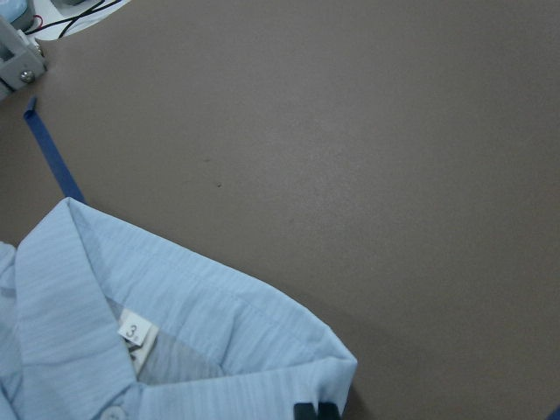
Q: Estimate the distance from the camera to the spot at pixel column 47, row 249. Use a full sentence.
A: Seen from the camera, the spot at pixel column 47, row 249 lies at a depth of 23 cm.
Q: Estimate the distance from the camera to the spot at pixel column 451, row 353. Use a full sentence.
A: Seen from the camera, the spot at pixel column 451, row 353 lies at a depth of 17 cm.
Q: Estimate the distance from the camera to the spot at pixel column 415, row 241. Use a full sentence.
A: Seen from the camera, the spot at pixel column 415, row 241 lies at a depth of 20 cm.
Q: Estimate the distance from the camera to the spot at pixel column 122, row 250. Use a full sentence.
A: Seen from the camera, the spot at pixel column 122, row 250 lies at a depth of 23 cm.
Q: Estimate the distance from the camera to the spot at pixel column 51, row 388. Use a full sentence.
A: Seen from the camera, the spot at pixel column 51, row 388 lies at a depth of 20 cm.
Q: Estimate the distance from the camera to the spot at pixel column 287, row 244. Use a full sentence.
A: Seen from the camera, the spot at pixel column 287, row 244 lies at a depth of 21 cm.
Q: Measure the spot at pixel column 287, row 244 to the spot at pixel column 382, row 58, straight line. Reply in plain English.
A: Straight-line distance, the spot at pixel column 287, row 244 to the spot at pixel column 382, row 58: 14 cm.
